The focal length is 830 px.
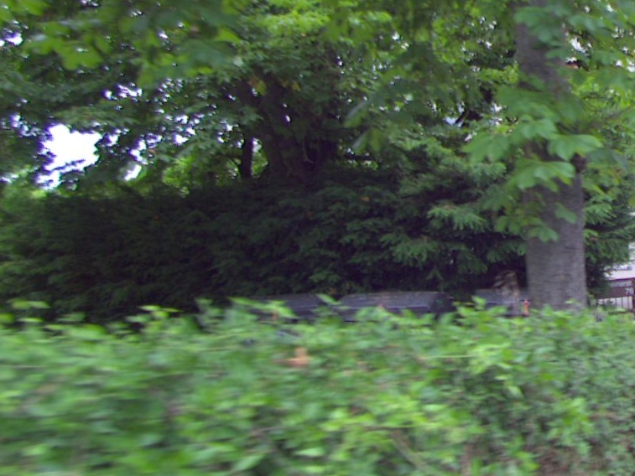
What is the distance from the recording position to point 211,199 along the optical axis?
497 inches

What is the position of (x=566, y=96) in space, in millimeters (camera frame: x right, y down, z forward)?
(1237, -688, 4050)

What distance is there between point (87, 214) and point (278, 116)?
11.6 feet

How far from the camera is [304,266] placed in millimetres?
11718

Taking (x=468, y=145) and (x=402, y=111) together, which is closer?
(x=468, y=145)

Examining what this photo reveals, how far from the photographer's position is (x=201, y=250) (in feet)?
40.5

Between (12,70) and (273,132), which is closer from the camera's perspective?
(12,70)

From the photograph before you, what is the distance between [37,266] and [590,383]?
8556 millimetres

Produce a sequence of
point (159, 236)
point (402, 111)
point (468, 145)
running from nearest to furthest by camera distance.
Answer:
point (468, 145), point (402, 111), point (159, 236)

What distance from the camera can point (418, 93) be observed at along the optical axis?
5273mm

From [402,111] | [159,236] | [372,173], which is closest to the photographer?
[402,111]

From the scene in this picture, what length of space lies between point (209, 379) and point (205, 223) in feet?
7.42

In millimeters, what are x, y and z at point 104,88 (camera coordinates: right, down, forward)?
(-2727, -1893, 12099)

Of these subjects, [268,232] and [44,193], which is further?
[44,193]

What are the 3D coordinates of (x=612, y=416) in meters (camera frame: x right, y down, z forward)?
(3.27, 1.91, 8.80)

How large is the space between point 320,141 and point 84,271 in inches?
166

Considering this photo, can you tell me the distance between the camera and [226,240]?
11.9m

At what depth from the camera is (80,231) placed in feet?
43.7

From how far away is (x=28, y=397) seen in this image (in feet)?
45.4

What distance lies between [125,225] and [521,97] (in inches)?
395

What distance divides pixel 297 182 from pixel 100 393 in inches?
176

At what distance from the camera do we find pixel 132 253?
13.1m

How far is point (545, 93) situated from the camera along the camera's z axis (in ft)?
13.3
